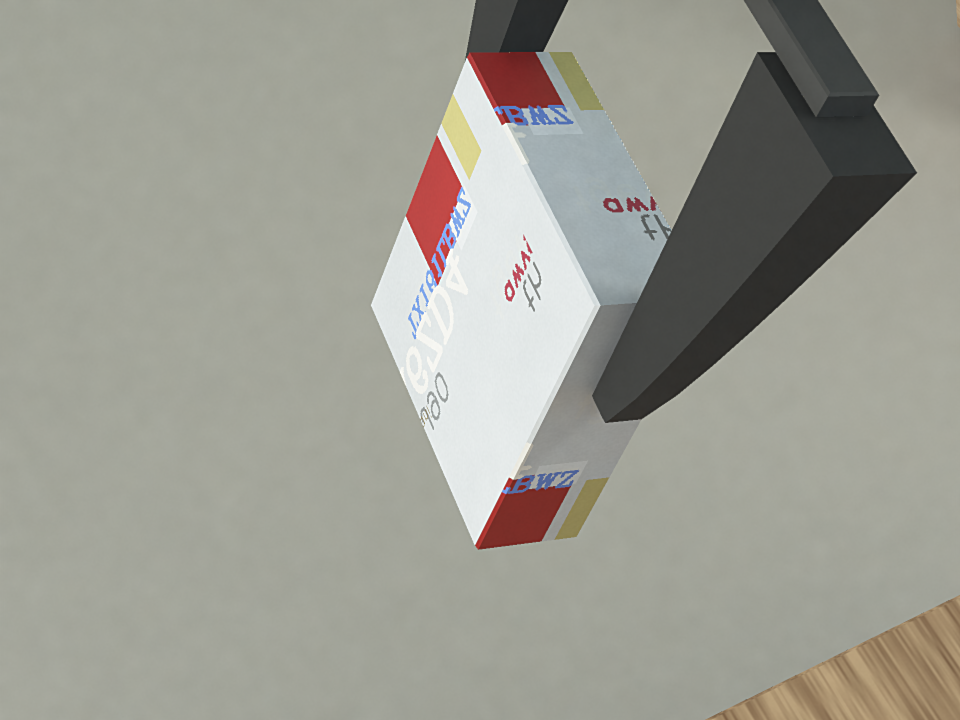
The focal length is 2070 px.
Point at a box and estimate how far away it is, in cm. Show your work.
Position in the image: (520, 293)
Opposite edges: (476, 546), (556, 52)
Apparent size = sqrt((556 - 476)^2 + (546 - 52)^2) = 500 px
Real size ≈ 11.5 cm
Distance from the camera = focal length * real size / apparent size = 2070 * 11.5 / 500 = 47.6 cm
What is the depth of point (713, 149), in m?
0.391
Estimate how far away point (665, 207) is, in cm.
161.1
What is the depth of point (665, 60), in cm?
171.2
